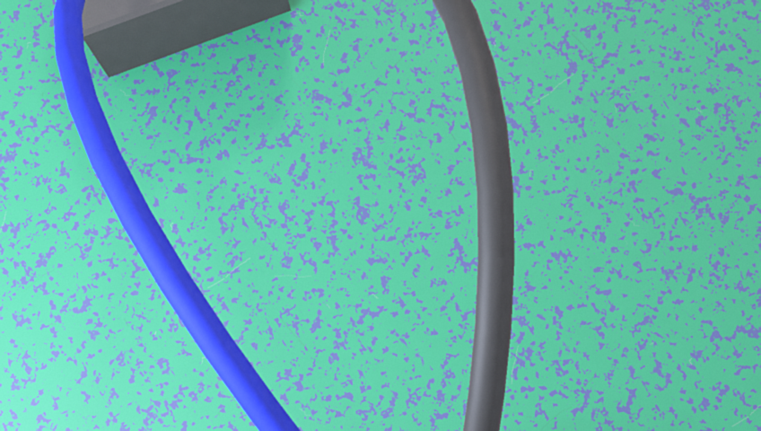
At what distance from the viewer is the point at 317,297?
785 millimetres

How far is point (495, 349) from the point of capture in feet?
1.631

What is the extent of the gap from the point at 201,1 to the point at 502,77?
140 millimetres

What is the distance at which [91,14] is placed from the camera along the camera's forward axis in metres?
0.748

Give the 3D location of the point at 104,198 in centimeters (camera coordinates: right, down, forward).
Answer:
(-12.2, -0.7, 79.8)

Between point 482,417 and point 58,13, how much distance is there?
0.689ft

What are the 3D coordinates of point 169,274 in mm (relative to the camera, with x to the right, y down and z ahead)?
(-62, 17, 530)

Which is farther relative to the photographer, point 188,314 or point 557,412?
point 557,412

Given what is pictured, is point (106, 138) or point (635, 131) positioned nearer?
point (106, 138)

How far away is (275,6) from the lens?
0.798 meters

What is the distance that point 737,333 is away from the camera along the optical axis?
2.543 feet

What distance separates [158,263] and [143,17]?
0.797 feet

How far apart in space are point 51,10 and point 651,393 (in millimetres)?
317

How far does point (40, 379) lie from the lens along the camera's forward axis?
782 mm

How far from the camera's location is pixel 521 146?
0.795 metres

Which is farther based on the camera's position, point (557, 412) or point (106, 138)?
point (557, 412)

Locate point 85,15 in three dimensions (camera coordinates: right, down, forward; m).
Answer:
(-0.122, -0.083, 0.748)

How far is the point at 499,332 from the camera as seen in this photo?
496mm

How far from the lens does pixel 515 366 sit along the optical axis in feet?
2.545

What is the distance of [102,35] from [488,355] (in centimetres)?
31.7

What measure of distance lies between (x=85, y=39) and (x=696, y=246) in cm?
27.6
